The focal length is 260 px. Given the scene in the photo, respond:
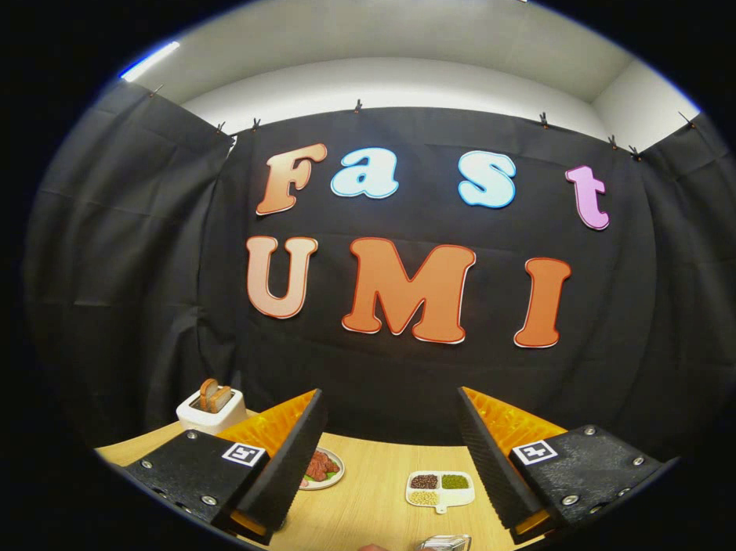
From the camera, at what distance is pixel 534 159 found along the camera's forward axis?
0.615 meters

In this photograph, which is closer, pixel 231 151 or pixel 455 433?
pixel 455 433

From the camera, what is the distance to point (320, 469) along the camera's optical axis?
40.9 cm

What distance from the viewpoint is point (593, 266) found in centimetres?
54.4

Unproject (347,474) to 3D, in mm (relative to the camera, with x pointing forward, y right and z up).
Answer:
(421, -65, -529)

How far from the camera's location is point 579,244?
0.562 metres

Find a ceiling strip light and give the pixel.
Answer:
[150, 60]

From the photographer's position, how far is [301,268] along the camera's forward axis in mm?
784

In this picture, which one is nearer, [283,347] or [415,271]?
[415,271]

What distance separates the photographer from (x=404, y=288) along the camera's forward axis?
688mm

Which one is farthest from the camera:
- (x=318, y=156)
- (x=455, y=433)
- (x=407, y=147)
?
(x=318, y=156)

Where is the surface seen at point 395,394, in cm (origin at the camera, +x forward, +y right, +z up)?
(67.4, 7.4, -39.7)

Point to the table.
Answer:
(371, 503)

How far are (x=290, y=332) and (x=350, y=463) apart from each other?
49.3 centimetres

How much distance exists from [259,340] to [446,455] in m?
0.731

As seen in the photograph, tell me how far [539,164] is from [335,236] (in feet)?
2.311

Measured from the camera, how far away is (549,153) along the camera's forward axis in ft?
1.968

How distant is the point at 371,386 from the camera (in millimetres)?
695

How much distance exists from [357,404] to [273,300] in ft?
1.539
